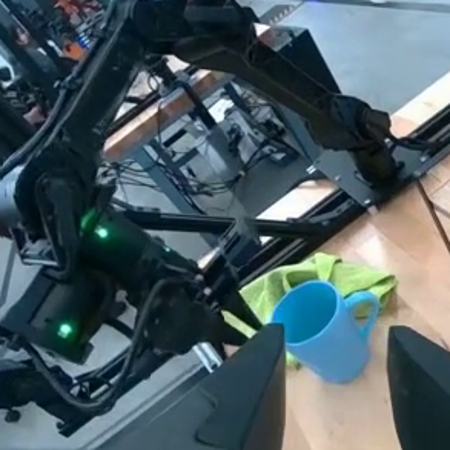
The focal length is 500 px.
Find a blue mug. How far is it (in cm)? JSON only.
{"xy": [326, 338], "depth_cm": 52.4}
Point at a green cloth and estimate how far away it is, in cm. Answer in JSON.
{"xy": [323, 268], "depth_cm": 67.4}
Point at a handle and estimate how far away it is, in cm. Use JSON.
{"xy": [361, 297], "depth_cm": 60.9}
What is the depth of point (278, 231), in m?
0.744
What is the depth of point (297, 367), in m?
0.634
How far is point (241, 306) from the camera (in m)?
0.507
